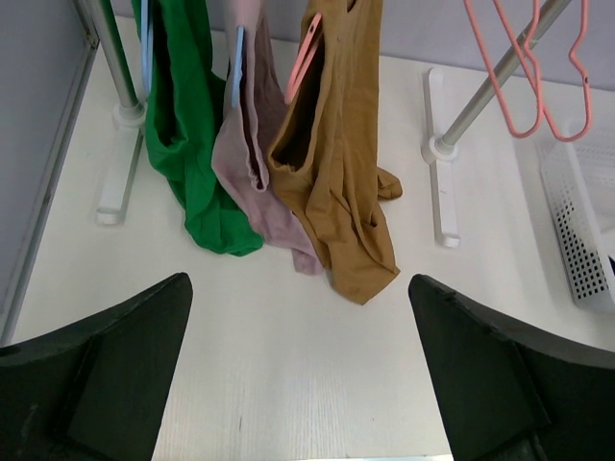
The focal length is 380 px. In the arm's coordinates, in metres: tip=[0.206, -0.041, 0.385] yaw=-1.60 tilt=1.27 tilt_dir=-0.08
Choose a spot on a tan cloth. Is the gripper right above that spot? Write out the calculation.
Tan cloth: pixel (336, 187)
Where the gripper would land: (256, 357)
Offset right in the picture ≈ 0.098 m
Offset up in the picture ≈ 0.236 m
Picture right, in the arm's axes = (cos(yaw), sin(yaw)) = (cos(-1.60), sin(-1.60)) = (-0.029, -1.000)
Picture up, in the arm's axes = (-sin(yaw), cos(yaw)) = (1.000, -0.029)
Move = offset right × picture right + offset up × picture up = 0.098 × (-0.029, -1.000) + 0.236 × (1.000, -0.029) = (0.233, -0.105) m
Goal = tip + move = (0.206, -0.041) + (0.233, -0.105) = (0.439, -0.146) m
Distance to move = √(0.233² + (-0.105)²) = 0.256 m
Lined up (within 0.02 m)? 0.256 ≥ 0.02, so no
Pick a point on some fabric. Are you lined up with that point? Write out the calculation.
Fabric: pixel (251, 125)
Where the gripper would land: (256, 357)
Offset right in the picture ≈ -0.030 m
Offset up in the picture ≈ 0.198 m
Picture right, in the arm's axes = (cos(yaw), sin(yaw)) = (cos(-1.60), sin(-1.60)) = (-0.029, -1.000)
Picture up, in the arm's axes = (-sin(yaw), cos(yaw)) = (1.000, -0.029)
Move = offset right × picture right + offset up × picture up = -0.030 × (-0.029, -1.000) + 0.198 × (1.000, -0.029) = (0.199, 0.024) m
Goal = tip + move = (0.206, -0.041) + (0.199, 0.024) = (0.405, -0.017) m
Distance to move = √(0.199² + 0.024²) = 0.200 m
Lined up (within 0.02 m)? 0.200 ≥ 0.02, so no
